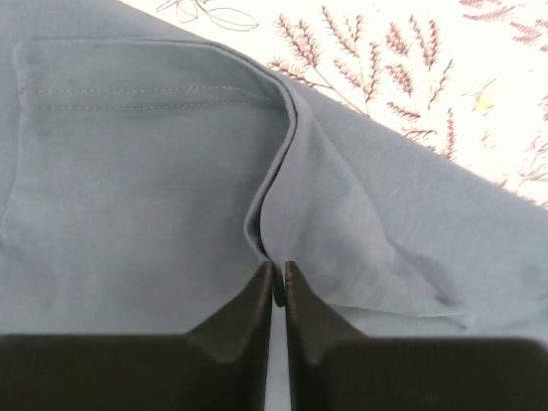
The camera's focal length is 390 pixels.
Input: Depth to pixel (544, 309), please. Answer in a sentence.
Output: From the viewpoint of this photo, pixel (544, 309) is 7.7 inches away.
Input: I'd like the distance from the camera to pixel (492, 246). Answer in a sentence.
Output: Pixel (492, 246) is at a depth of 7.4 inches.
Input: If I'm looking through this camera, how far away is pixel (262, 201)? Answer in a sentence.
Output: From the lens, pixel (262, 201) is about 6.3 inches away.
